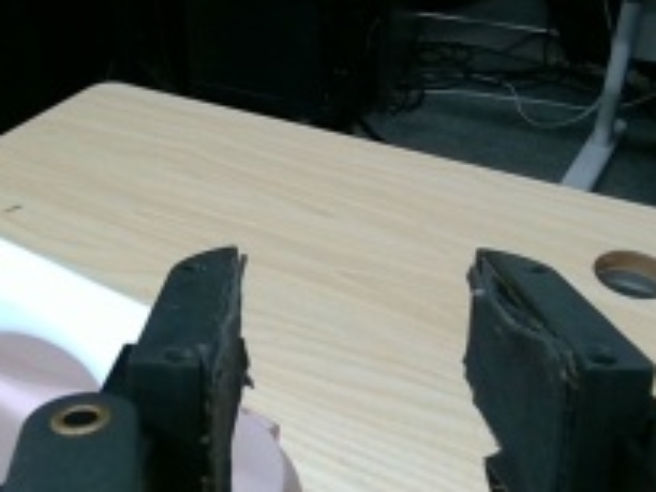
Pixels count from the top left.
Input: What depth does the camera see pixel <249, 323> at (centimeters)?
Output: 43.1 centimeters.
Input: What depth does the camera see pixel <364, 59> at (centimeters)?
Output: 182.1 centimeters.
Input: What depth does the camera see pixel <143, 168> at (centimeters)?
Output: 58.3 centimeters.
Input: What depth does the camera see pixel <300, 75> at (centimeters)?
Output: 169.9 centimeters.
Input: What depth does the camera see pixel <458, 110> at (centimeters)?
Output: 191.8 centimeters.
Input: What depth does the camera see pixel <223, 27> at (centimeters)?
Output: 169.4 centimeters.
